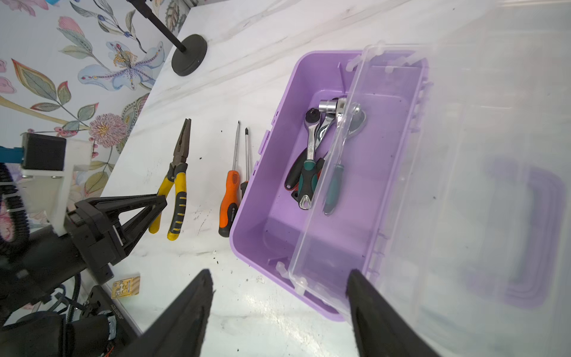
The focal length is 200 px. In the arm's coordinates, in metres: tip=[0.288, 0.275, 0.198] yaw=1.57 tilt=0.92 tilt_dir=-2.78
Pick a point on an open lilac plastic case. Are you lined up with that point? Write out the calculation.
Open lilac plastic case: at (268, 235)
Spot straight below the gripper: (338, 262)
Error right in the picture ≈ -0.097 m
Error up in the picture ≈ 0.035 m
Picture right, in the arm's axes = (cos(yaw), sin(yaw)) = (cos(1.57), sin(1.57)) = (0.001, 1.000)
Picture up, in the arm's axes = (-sin(yaw), cos(yaw)) = (-1.000, 0.001)
Move = error right × picture right + error up × picture up = -0.097 × (0.001, 1.000) + 0.035 × (-1.000, 0.001) = (-0.035, -0.097) m
Goal = tip + move = (0.288, 0.275) + (-0.035, -0.097) = (0.253, 0.178) m
Length of the move = √((-0.035)² + (-0.097)²) = 0.103 m
Lined up (within 0.02 m)? 0.103 ≥ 0.02, so no
